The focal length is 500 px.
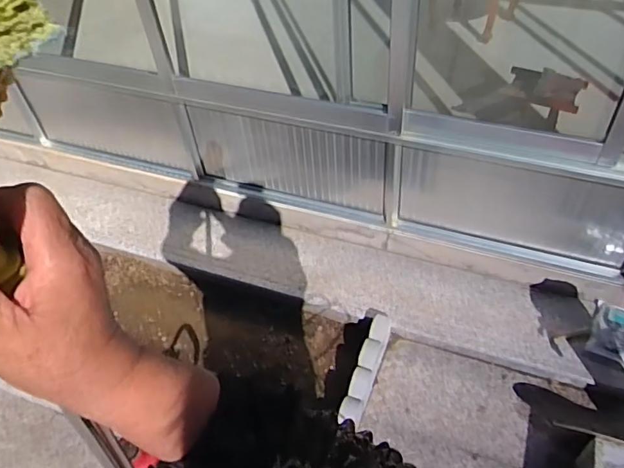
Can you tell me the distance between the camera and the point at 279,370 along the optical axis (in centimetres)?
160.3

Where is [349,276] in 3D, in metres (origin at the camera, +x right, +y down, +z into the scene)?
(0.132, 0.147, 1.725)

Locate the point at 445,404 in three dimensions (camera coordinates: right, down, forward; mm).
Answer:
(393, 499, 1451)

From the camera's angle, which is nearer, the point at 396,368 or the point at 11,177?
the point at 396,368

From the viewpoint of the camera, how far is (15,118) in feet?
6.910

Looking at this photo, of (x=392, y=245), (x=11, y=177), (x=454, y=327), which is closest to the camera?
(x=454, y=327)

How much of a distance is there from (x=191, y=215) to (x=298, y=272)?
1.686 feet

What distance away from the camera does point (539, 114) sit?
1.963 meters

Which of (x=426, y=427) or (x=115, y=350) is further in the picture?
(x=426, y=427)

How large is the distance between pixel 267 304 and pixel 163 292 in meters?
0.403

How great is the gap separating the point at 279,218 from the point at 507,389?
3.218 feet

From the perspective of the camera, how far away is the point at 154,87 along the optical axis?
1745mm

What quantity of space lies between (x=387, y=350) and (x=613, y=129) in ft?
2.997

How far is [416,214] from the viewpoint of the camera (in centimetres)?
167.2

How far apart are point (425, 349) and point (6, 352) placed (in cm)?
144.6

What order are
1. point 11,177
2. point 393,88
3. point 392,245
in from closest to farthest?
point 393,88
point 392,245
point 11,177

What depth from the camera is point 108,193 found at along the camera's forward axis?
2102mm

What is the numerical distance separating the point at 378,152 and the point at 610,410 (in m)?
1.010

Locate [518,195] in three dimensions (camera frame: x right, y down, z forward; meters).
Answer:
(0.617, -0.115, 1.465)

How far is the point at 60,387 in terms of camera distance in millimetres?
274

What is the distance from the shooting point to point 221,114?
1.725 m

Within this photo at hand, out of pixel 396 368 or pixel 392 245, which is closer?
pixel 396 368

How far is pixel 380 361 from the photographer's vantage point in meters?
1.556
